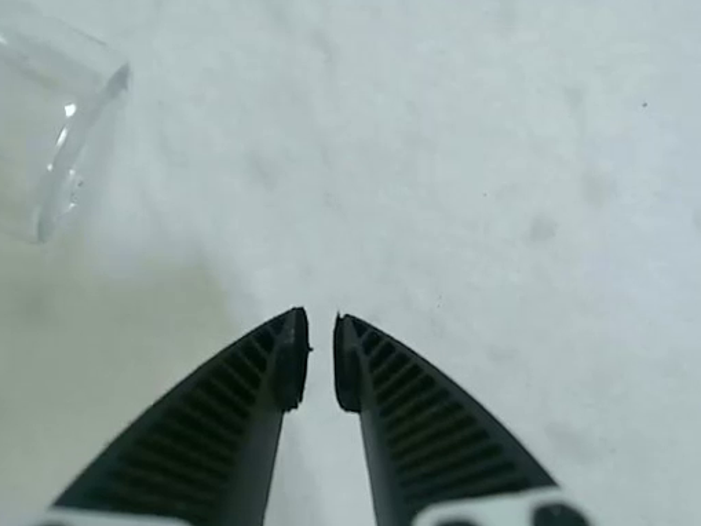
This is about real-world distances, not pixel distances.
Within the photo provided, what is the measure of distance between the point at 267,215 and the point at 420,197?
4.3 centimetres

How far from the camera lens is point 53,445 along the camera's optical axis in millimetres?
156

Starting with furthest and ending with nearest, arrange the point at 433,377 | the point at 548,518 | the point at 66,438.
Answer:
the point at 66,438 → the point at 433,377 → the point at 548,518

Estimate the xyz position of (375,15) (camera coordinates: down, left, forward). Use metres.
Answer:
(-0.063, -0.006, 0.158)

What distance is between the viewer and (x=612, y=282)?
0.192 meters

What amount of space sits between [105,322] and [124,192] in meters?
0.033

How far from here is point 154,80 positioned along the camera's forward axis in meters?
0.149

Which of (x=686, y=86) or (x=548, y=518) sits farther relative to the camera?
(x=686, y=86)

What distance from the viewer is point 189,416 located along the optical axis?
102 mm

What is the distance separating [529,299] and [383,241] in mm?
49

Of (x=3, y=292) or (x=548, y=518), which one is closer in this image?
(x=548, y=518)

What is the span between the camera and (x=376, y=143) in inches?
6.53

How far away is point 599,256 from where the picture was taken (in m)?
0.189

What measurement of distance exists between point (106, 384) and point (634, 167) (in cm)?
15.9

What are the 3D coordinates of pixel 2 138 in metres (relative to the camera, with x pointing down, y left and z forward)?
(-0.029, 0.080, 0.142)

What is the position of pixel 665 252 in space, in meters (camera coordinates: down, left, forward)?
(-0.003, -0.097, 0.194)

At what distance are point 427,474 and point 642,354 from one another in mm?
135

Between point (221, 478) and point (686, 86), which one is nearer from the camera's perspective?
point (221, 478)

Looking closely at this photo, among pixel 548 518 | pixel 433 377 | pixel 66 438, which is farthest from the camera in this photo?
pixel 66 438

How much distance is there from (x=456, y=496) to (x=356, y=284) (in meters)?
0.089

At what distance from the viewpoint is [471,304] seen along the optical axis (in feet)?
0.597

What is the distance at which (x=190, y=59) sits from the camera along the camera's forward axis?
150mm

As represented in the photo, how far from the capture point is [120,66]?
0.146m
